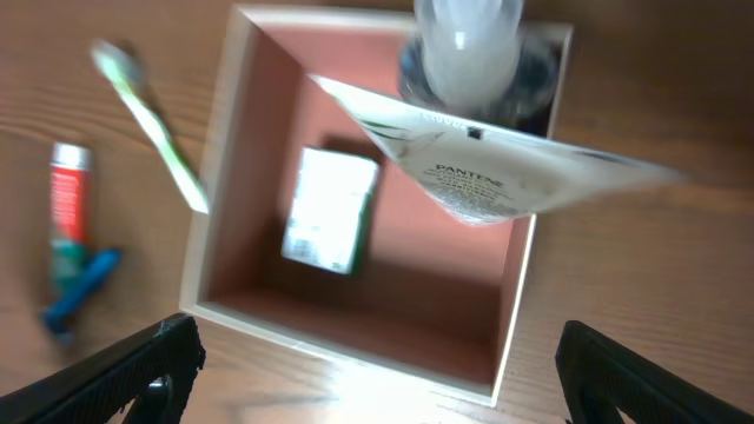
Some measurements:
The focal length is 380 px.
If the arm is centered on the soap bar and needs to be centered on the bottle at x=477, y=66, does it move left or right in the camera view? right
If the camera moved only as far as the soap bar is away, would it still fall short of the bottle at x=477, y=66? no
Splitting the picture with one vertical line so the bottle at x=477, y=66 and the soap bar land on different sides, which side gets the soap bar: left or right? left
